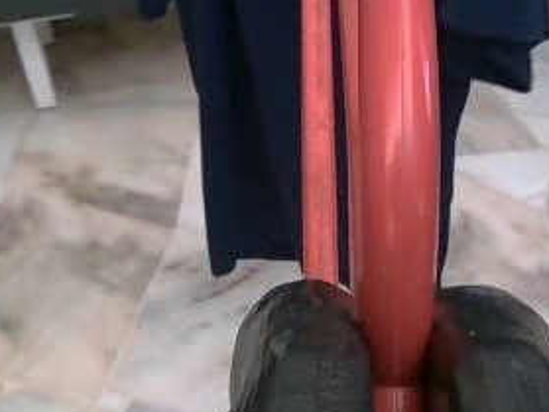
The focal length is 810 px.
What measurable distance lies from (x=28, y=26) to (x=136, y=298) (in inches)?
20.92

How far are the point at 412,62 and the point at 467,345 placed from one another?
0.105 ft

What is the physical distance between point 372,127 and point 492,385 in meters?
0.03

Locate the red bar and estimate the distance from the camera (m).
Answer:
(390, 188), 0.085 m

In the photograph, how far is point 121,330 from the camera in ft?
3.45

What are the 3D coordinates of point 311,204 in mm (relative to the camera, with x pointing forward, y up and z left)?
(141, 0, -7)

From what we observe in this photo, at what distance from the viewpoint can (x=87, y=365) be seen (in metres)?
1.01

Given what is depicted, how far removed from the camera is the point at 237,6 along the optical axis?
27.66 inches

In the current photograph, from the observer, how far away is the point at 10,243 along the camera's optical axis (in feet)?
3.91

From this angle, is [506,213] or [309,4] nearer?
[309,4]

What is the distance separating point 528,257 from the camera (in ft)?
3.64

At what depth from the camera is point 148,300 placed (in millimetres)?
1086

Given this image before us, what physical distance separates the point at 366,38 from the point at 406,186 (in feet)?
0.06

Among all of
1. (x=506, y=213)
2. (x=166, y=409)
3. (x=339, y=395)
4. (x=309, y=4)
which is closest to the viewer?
(x=339, y=395)

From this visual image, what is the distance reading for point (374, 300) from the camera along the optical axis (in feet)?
0.28

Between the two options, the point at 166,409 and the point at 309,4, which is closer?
the point at 309,4

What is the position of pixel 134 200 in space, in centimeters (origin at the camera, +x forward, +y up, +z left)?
(124.6, 0.7, 21.2)

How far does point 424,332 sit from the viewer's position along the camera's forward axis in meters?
0.08
